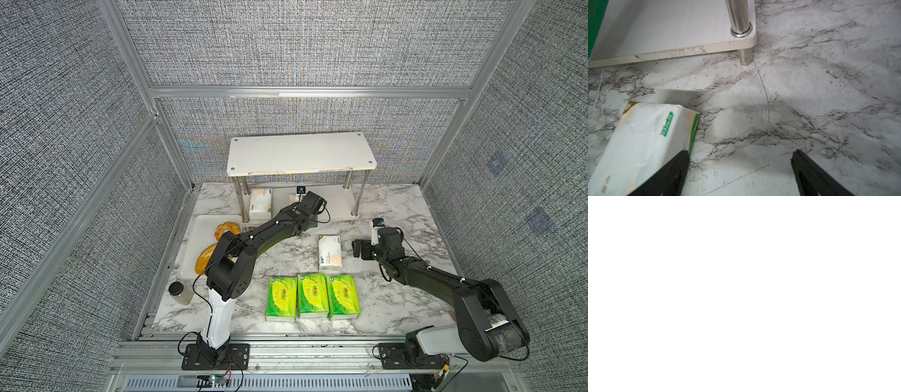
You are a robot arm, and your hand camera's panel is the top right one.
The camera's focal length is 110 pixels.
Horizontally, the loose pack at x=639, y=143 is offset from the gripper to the left.
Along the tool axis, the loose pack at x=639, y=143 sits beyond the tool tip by 2.7 centimetres.
